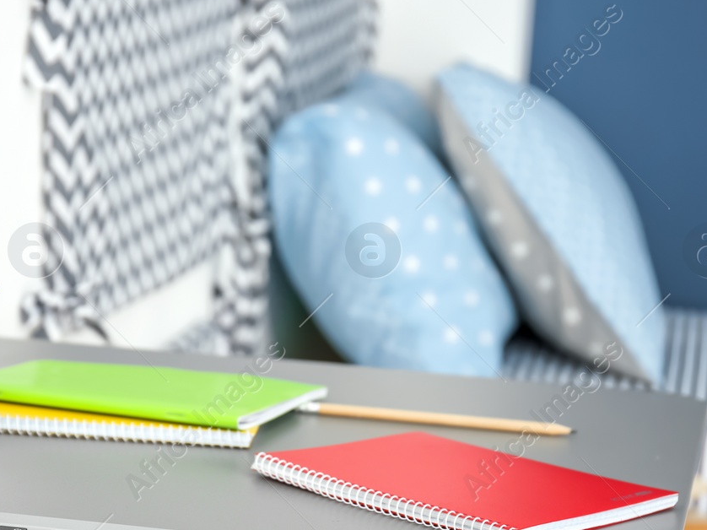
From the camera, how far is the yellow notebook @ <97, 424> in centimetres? Depth: 96.1cm.
